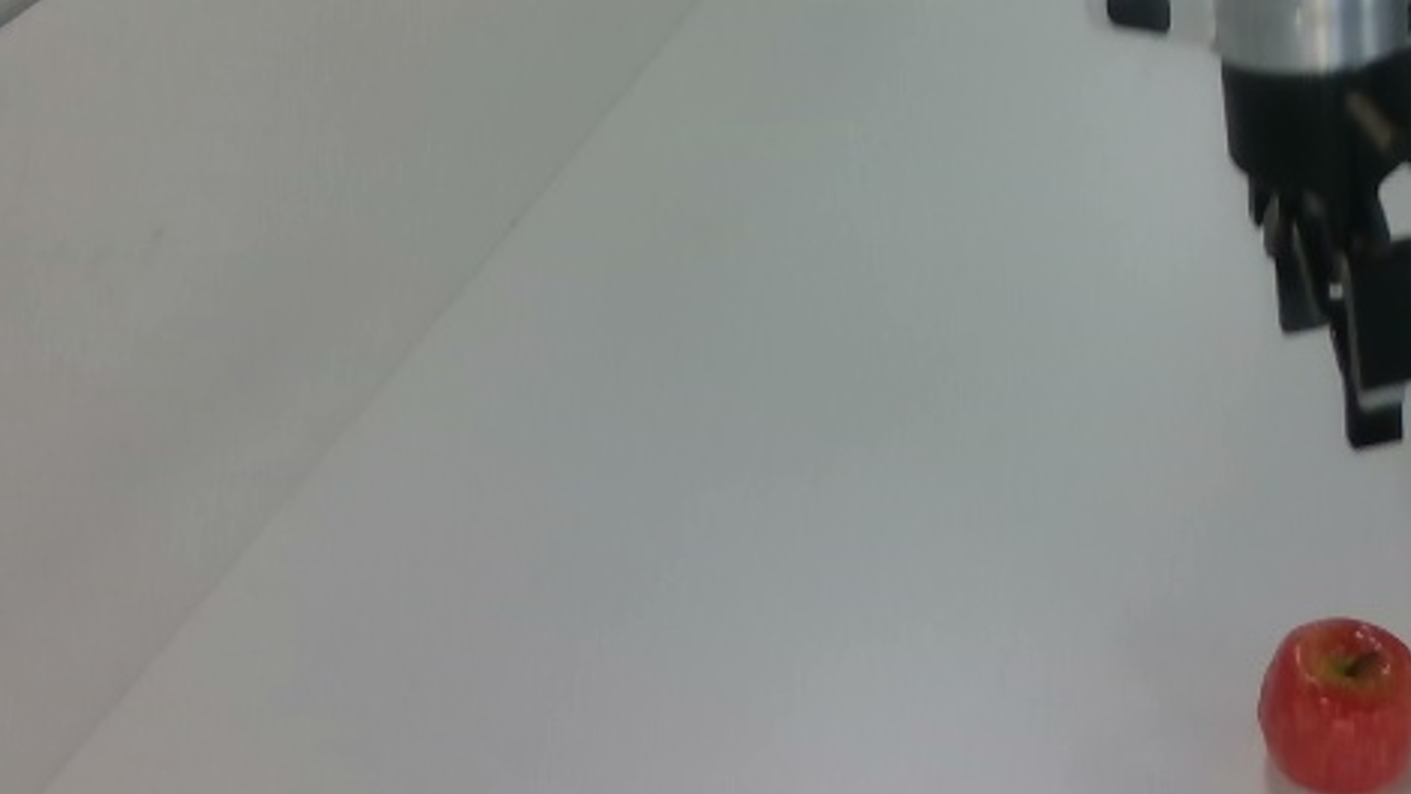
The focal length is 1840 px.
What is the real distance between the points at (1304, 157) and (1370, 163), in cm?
2.5
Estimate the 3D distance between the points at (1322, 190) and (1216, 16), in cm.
8.1
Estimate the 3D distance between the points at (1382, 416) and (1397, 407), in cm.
0.7
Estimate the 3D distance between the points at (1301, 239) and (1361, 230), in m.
0.03
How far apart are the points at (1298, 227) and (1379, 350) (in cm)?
5.9
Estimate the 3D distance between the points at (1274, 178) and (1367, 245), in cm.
4.5
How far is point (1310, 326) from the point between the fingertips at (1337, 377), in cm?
4.3
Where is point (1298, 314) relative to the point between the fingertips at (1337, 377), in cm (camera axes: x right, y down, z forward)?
-0.7, -2.7, 3.4
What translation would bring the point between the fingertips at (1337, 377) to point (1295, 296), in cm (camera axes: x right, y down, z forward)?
-1.0, -3.5, 2.9
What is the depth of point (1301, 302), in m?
0.83
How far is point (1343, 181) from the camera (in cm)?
71.0
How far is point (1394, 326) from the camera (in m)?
0.70
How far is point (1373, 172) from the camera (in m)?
0.71
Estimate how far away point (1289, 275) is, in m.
0.82
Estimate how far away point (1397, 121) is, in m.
0.70
